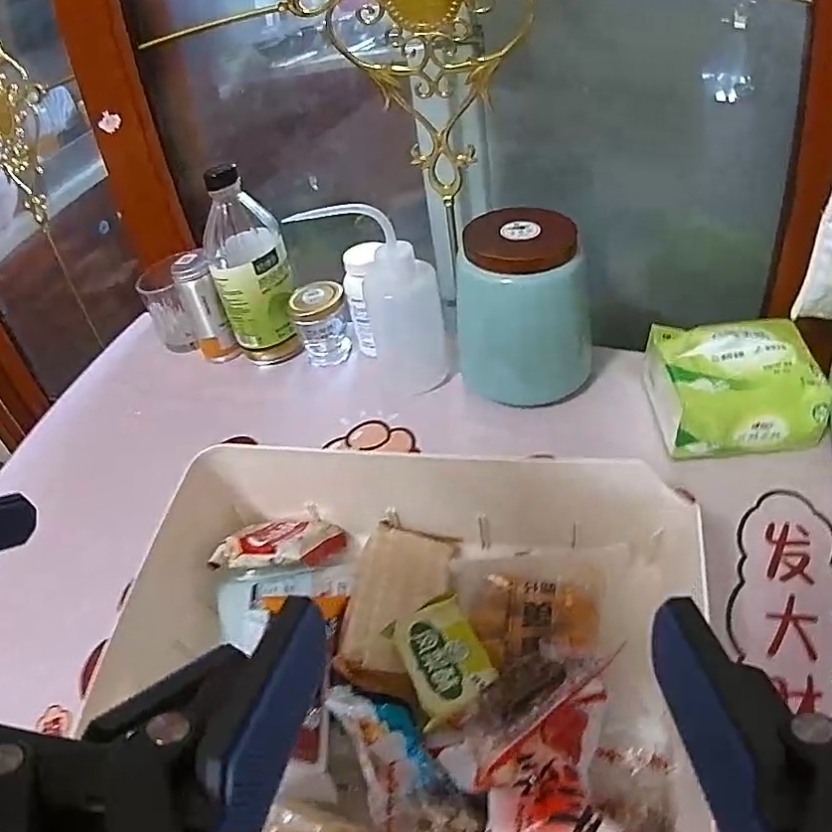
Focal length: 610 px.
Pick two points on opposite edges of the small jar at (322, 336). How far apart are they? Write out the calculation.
Actual size ≈ 8.0 cm
Opposite edges: (313, 283), (328, 366)
Size in pixels = √((328 - 313)² + (366 - 283)²) = 84 px
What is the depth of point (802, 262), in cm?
45.1
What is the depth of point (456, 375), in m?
0.539
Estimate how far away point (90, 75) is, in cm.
44.1
